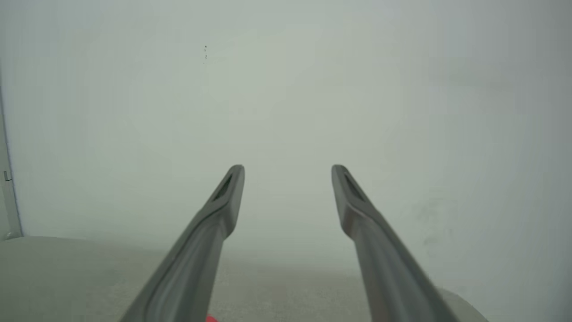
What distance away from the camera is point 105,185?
0.693 m

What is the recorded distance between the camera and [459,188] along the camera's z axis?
0.581m

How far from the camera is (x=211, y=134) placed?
638mm

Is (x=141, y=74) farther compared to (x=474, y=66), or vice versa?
(x=141, y=74)

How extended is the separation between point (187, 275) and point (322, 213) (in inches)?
23.41

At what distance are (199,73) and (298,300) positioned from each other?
0.616 meters

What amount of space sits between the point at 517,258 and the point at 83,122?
4.517 ft

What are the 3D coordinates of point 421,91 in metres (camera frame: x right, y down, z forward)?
(0.362, -0.178, 0.568)

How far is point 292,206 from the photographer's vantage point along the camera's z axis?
63.3cm

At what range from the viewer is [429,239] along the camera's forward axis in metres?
0.602

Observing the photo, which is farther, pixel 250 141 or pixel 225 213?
pixel 250 141

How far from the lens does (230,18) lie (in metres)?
0.601

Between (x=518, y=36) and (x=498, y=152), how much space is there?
307mm

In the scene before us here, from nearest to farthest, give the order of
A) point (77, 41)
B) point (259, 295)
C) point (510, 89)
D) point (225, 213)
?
point (225, 213) < point (259, 295) < point (510, 89) < point (77, 41)

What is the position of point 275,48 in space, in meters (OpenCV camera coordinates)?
(-0.026, -0.304, 0.596)

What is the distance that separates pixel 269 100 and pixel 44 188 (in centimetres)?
85.7

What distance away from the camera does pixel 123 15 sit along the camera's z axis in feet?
2.071

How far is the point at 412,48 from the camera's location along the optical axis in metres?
0.559

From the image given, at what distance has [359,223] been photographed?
0.250 ft

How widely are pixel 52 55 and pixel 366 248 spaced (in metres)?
1.058

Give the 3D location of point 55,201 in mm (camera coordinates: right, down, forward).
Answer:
(-801, 150, 725)

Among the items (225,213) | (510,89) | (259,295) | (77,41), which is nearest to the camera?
(225,213)
